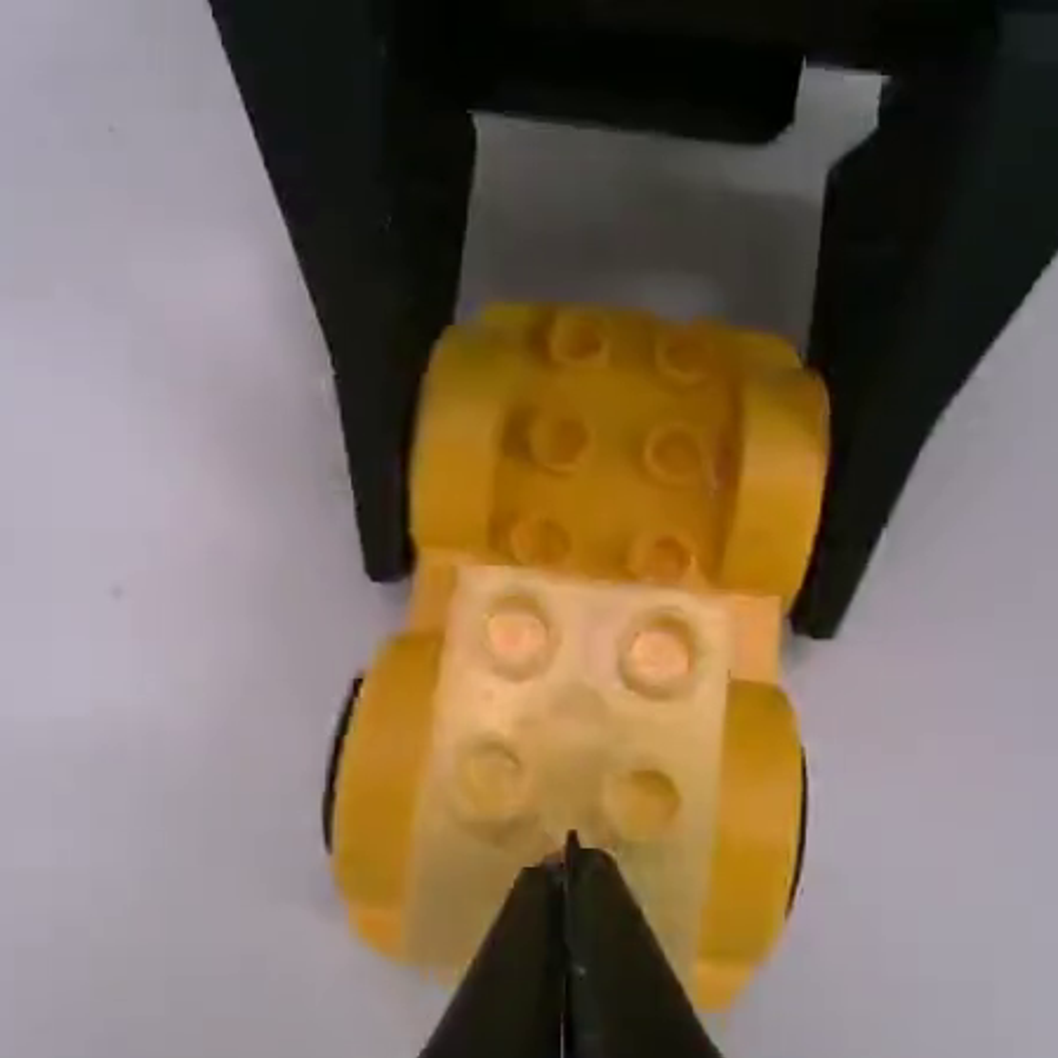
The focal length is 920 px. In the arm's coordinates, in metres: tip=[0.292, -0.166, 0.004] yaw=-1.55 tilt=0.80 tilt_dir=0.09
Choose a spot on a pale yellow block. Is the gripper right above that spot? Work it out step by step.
Pale yellow block: at (550, 790)
Going straight down, the gripper lands at: (586, 906)
Gap right in the image ≈ -0.002 m
Gap up in the image ≈ 0.012 m
Image right, in the arm's axes = (cos(yaw), sin(yaw)) = (cos(-1.55), sin(-1.55)) = (0.021, -1.000)
Image up, in the arm's axes = (-sin(yaw), cos(yaw)) = (1.000, 0.021)
Move = gap right · image right + gap up · image up = -0.002 · (0.021, -1.000) + 0.012 · (1.000, 0.021) = (0.012, 0.002) m
New position = tip + move = (0.292, -0.166) + (0.012, 0.002) = (0.304, -0.164) m
Length of the move = √(0.012² + 0.002²) = 0.012 m
Lined up (within 0.02 m)? 0.012 < 0.02, so yes
